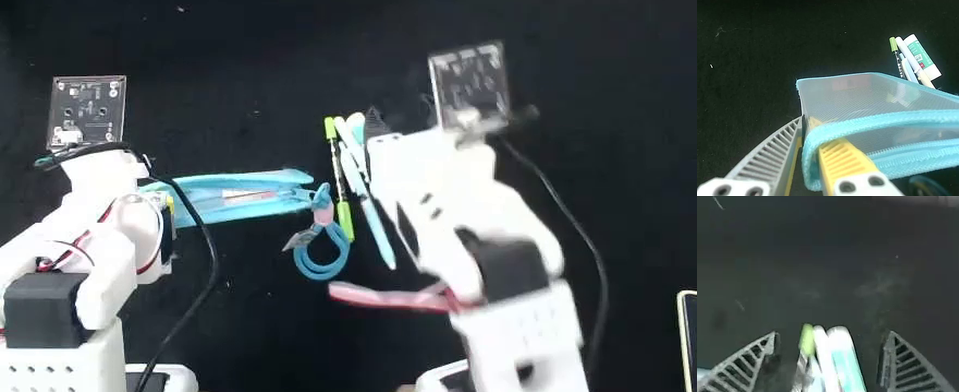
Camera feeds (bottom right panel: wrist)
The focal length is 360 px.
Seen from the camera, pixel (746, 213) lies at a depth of 402 millimetres.
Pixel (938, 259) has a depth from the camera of 362 millimetres.
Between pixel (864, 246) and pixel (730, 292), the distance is 143 millimetres.
